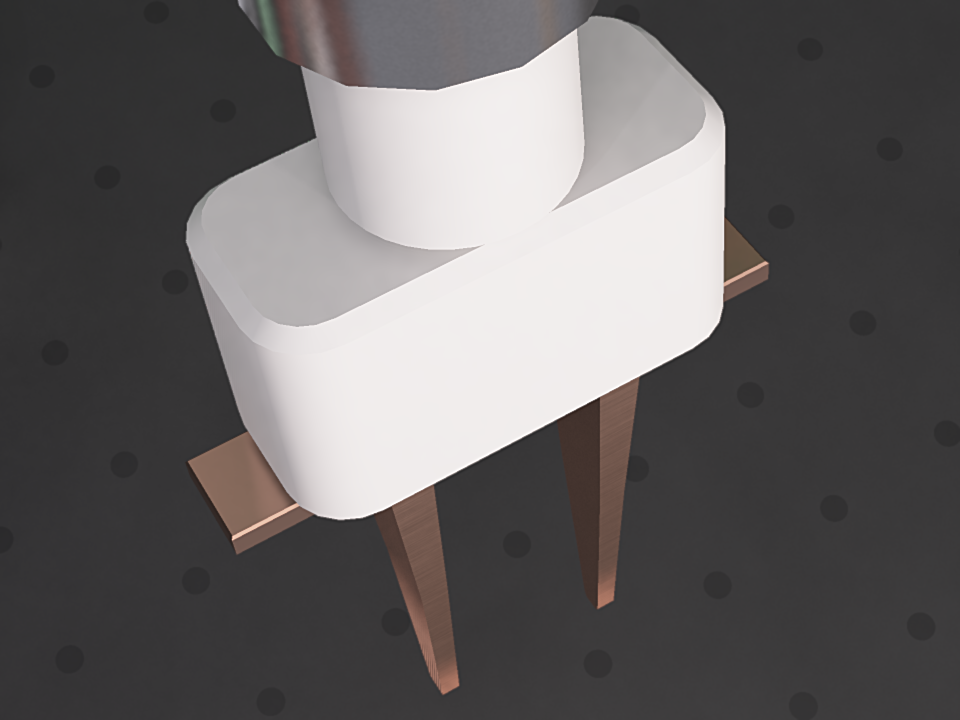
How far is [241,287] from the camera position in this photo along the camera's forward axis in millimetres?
343

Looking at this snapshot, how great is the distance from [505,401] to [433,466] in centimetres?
1.9

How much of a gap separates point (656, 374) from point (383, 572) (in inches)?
4.60

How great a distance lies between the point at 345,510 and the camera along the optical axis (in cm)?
37.4

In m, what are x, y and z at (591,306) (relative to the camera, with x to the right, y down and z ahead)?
(0.021, -0.010, 0.367)

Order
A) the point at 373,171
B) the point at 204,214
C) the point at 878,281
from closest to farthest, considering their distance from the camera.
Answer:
1. the point at 373,171
2. the point at 204,214
3. the point at 878,281

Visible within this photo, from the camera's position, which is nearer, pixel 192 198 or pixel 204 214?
pixel 204 214

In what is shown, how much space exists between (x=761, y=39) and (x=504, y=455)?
0.186 m

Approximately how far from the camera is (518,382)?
0.372m

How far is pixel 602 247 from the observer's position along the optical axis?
14.03 inches

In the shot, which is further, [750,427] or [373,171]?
[750,427]

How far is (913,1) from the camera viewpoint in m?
0.737

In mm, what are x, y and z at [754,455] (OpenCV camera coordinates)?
(94, 33, 679)

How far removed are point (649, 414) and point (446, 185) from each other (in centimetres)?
36.5

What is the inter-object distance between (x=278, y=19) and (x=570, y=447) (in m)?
0.172

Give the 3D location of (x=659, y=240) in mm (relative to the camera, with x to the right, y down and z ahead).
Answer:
(33, -22, 364)

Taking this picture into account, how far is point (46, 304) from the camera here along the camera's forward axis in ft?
2.288

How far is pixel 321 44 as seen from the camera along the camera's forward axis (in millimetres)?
298

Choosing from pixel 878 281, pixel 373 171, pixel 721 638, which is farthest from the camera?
pixel 878 281

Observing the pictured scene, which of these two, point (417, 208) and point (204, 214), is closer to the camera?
point (417, 208)

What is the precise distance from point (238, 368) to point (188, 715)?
311 mm

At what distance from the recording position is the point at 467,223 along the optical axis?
1.100 ft

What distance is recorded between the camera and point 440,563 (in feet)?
1.406
